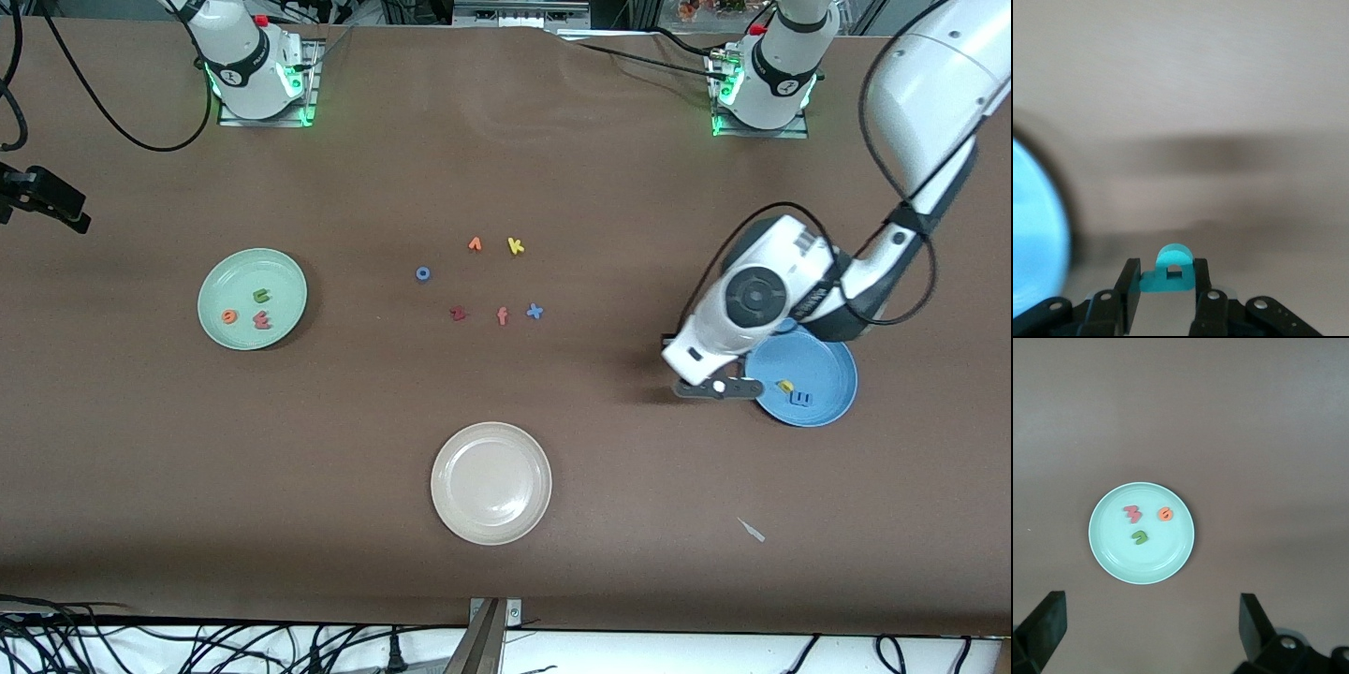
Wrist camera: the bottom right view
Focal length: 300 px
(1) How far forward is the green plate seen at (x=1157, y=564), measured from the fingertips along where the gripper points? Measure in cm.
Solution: roughly 40.6 centimeters
